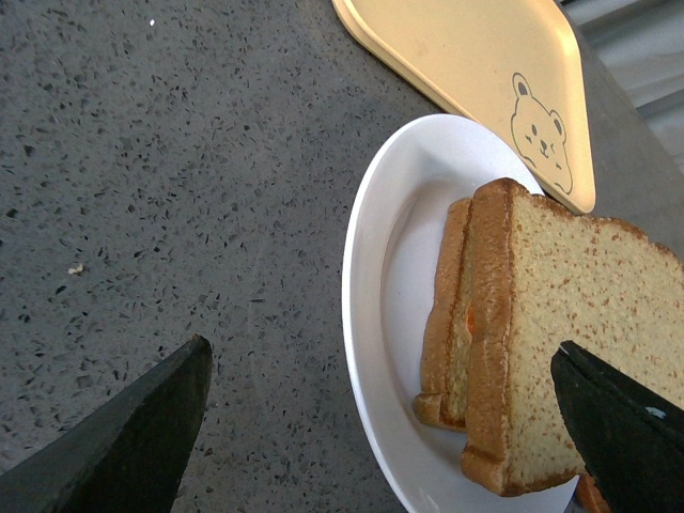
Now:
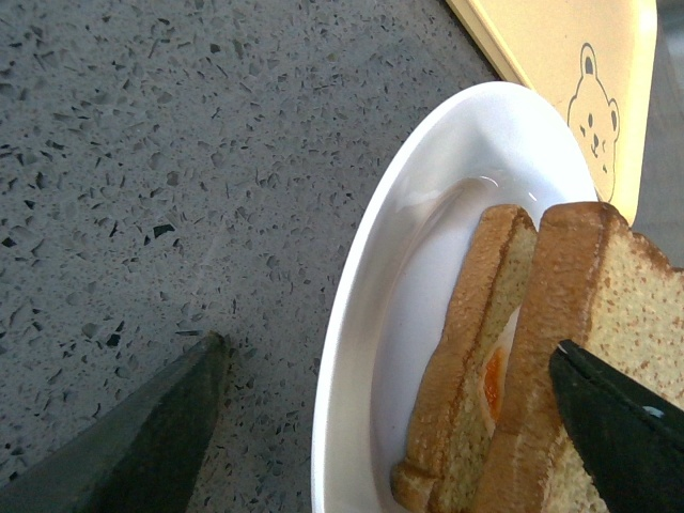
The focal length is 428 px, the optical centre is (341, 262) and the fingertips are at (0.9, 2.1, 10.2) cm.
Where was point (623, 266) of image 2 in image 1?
[530, 216]
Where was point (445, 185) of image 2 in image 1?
[407, 191]
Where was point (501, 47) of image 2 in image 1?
[437, 90]
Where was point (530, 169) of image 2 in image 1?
[473, 170]
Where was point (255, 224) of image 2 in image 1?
[286, 231]
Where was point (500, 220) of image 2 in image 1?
[460, 210]
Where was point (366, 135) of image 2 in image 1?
[350, 166]
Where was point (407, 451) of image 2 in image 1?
[422, 386]
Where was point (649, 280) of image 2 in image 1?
[554, 223]
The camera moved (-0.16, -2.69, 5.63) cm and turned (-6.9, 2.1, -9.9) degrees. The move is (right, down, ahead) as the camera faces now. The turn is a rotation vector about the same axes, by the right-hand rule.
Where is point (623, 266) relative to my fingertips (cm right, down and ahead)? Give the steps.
Match in image 1: (530, 216)
Lens distortion: small
Corrected for the turn = (530, 216) rotated by (6.9, -2.1, 9.9) degrees = (524, 197)
Shift in x = 524 - 623 = -99 px
Pixels from centre = 524 - 341 = 183 px
Depth = (focal length · move right - pixels from centre · move ahead) / shift = (428 · (-0.16) - 183 · 5.63) / (-99) = (-68.48 - 1030.29) / (-99) = -1098.77 / (-99) = 11.1 cm
Right of the camera = (x - centre x) · depth / focal length = (623 - 341) · 11.1 / 428 = 7.3 cm
Down from the camera = (y - centre y) · depth / focal length = (266 - 262) · 11.1 / 428 = 0.1 cm
Offset = (right, down, depth) - fingertips = (7.3, 0.1, 11.1) - (0.9, 2.1, 10.2) = (6.4, -2.0, 0.9) cm
Between the fingers? no
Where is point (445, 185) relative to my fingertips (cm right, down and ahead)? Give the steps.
Match in image 1: (407, 191)
Lens distortion: small
Corrected for the turn = (407, 191) rotated by (6.9, -2.1, 9.9) degrees = (409, 149)
Shift in x = 409 - 445 = -36 px
Pixels from centre = 409 - 341 = 68 px
Depth = (focal length · move right - pixels from centre · move ahead) / shift = (428 · (-0.16) - 68 · 5.63) / (-36) = (-68.48 - 382.84) / (-36) = -451.32 / (-36) = 12.5 cm
Right of the camera = (x - centre x) · depth / focal length = (445 - 341) · 12.5 / 428 = 3.0 cm
Down from the camera = (y - centre y) · depth / focal length = (185 - 262) · 12.5 / 428 = -2.2 cm
Offset = (right, down, depth) - fingertips = (3.0, -2.2, 12.5) - (0.9, 2.1, 10.2) = (2.1, -4.3, 2.3) cm
Between the fingers? no
